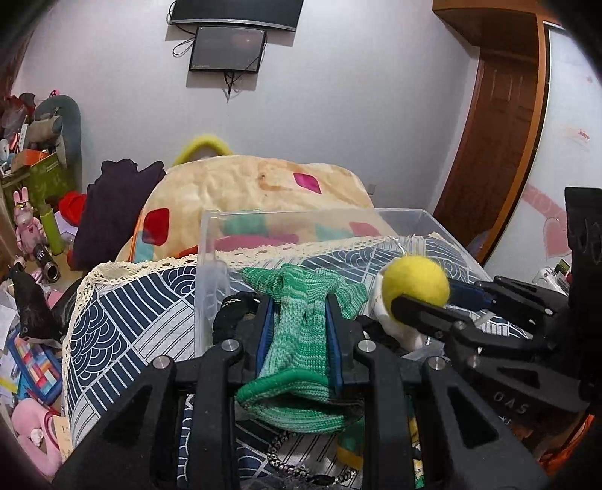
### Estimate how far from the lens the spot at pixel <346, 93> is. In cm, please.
129.3 centimetres

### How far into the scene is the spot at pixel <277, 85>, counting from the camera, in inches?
45.4 inches

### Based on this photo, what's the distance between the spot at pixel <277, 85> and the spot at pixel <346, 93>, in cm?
46.9 centimetres

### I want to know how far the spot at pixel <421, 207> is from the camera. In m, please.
2.184 metres

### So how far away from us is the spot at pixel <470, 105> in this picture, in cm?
147.8 centimetres

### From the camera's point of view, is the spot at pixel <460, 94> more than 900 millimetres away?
Yes

